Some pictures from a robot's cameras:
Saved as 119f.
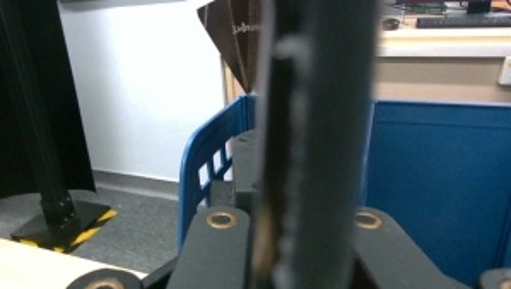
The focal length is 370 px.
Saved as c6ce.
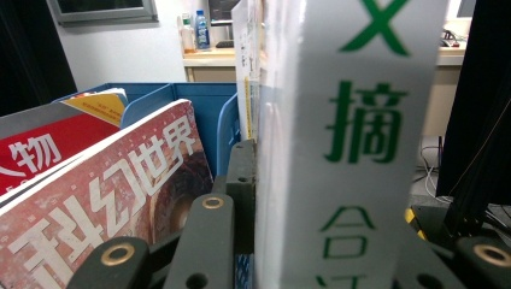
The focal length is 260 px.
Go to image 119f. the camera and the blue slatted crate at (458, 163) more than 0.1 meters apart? Yes.
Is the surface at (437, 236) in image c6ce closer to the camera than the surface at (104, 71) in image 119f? Yes.
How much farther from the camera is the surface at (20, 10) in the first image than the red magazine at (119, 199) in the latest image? 1.11 meters.
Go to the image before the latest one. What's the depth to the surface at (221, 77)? 1.47 meters.
